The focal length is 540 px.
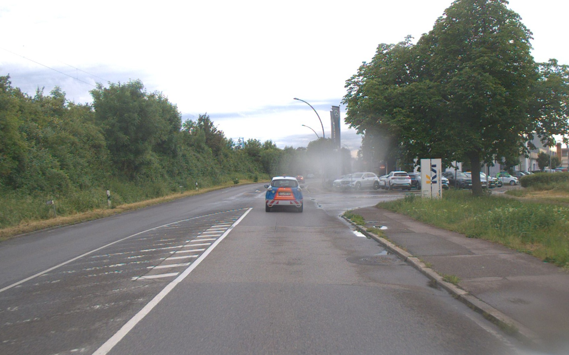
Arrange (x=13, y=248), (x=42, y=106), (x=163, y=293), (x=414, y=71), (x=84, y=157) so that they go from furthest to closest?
(x=42, y=106) → (x=84, y=157) → (x=414, y=71) → (x=13, y=248) → (x=163, y=293)

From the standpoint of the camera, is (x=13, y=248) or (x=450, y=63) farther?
(x=450, y=63)

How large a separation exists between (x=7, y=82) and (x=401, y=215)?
839 inches

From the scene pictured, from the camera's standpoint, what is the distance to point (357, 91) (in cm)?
2942

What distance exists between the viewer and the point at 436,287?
7569 mm

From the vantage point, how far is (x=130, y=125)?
4079 centimetres

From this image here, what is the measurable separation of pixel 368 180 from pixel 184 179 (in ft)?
65.2

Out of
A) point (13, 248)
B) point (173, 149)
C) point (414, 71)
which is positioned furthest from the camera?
point (173, 149)

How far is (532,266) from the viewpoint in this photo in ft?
28.0

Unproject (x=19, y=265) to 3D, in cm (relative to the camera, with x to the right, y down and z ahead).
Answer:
(-498, 158, 1022)

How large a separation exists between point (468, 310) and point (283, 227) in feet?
34.6

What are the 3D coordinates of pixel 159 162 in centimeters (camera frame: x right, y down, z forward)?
(-1235, -143, 5347)

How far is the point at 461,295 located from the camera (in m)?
7.12

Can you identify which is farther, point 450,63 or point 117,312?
point 450,63

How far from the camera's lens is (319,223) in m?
17.9

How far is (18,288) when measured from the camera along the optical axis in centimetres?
767

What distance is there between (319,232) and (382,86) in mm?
13719

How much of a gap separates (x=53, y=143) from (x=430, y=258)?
2674cm

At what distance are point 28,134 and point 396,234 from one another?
24.9 metres

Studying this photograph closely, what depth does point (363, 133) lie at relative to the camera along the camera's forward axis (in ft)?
99.6

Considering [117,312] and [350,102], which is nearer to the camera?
[117,312]

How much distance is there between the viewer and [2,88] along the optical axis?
91.5ft

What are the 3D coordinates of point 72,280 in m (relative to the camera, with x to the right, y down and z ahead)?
(-3.19, 1.49, 8.15)
